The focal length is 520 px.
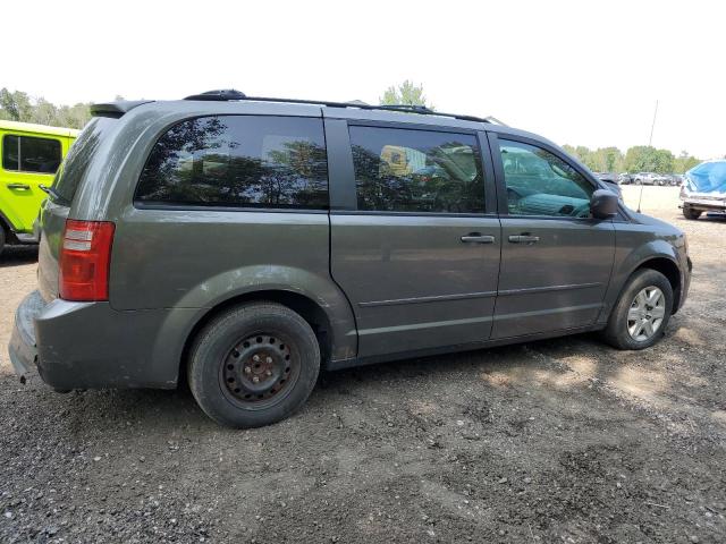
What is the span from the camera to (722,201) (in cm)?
1438

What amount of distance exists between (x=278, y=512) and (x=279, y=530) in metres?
0.11

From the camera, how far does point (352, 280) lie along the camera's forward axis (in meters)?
3.09

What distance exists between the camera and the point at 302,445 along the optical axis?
112 inches

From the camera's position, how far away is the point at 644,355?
14.5 ft

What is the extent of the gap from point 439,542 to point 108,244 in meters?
2.01

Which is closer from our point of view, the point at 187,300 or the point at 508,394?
the point at 187,300

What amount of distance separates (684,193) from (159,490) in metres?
16.9

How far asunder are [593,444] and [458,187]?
176 cm

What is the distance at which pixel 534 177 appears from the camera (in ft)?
12.6

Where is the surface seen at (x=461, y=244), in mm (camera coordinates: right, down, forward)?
(640, -181, 3404)

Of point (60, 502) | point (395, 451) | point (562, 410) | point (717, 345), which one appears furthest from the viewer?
point (717, 345)

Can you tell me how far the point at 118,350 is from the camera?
2615 millimetres

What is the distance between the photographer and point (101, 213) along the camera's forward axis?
8.19ft

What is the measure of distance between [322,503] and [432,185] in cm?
200

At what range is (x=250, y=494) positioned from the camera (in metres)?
2.44

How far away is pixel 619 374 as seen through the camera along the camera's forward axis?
13.1ft

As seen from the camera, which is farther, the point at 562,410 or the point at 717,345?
the point at 717,345

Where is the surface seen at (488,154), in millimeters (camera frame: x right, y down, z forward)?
(861, -807, 3588)

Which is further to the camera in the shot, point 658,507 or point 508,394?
point 508,394

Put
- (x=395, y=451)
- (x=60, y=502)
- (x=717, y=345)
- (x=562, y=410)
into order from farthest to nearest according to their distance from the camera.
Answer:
(x=717, y=345)
(x=562, y=410)
(x=395, y=451)
(x=60, y=502)

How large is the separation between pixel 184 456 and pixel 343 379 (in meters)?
1.29

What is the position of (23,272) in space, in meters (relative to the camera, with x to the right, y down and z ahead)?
(-4.42, 0.01, 6.79)
